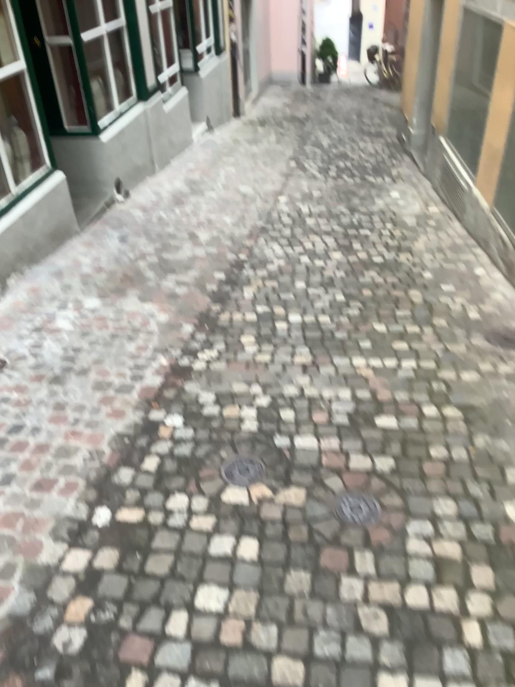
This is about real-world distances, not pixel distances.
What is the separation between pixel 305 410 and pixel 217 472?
0.56 metres

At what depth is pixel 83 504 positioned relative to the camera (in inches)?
86.1

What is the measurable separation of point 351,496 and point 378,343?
1231mm

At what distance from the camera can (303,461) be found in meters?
2.42

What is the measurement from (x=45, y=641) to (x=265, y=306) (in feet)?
7.76

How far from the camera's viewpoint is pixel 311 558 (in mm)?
1958

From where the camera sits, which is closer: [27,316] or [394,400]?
[394,400]

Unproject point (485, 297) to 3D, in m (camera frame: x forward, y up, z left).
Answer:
(3.79, 0.25, -1.52)

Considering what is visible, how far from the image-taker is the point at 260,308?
365cm

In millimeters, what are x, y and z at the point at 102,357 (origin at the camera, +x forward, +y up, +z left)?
(3111, -114, 843)

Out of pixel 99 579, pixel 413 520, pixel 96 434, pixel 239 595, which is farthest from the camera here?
pixel 96 434

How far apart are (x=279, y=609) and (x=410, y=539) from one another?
0.55 metres

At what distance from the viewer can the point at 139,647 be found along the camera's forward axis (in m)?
1.73

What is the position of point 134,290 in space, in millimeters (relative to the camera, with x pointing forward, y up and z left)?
(3932, 319, 843)

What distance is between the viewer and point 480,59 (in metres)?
4.55

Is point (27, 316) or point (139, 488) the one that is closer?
point (139, 488)

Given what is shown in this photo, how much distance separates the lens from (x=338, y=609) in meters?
1.74

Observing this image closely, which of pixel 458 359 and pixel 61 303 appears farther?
pixel 61 303

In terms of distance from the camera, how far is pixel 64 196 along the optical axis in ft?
15.1

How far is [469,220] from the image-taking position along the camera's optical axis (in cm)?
473

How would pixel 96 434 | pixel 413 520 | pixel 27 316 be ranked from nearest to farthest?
pixel 413 520 → pixel 96 434 → pixel 27 316

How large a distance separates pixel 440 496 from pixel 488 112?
3.29m

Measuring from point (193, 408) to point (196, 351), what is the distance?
520mm
